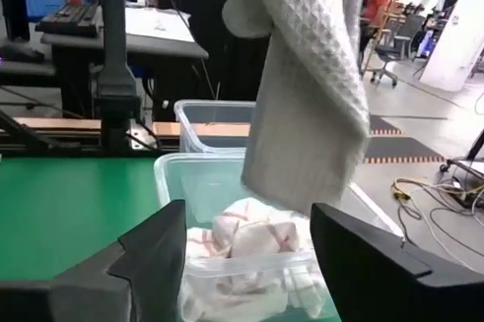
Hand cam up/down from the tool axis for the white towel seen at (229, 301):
down
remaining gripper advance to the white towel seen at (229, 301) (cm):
17
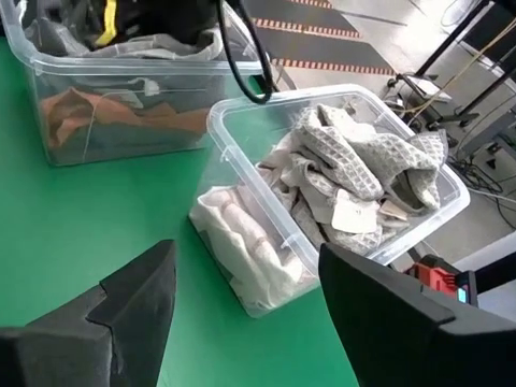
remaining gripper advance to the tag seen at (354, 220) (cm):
12
